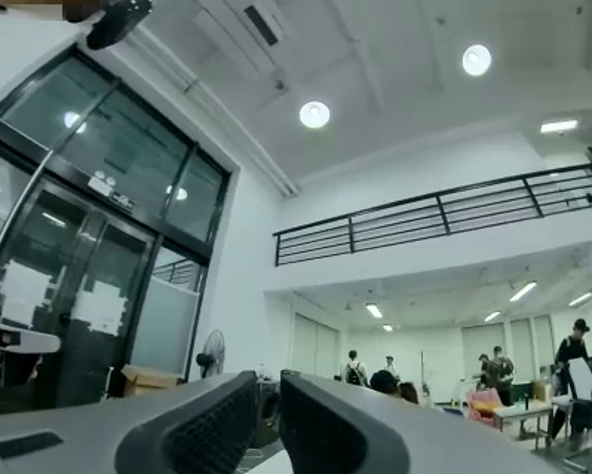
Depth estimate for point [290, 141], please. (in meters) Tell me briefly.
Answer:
Maybe 4.84 m.
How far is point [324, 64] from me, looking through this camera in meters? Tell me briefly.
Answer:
3.50 m from the camera.
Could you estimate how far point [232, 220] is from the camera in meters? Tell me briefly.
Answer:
Maybe 3.48 m.
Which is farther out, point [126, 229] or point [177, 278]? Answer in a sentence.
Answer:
Point [177, 278] is further.
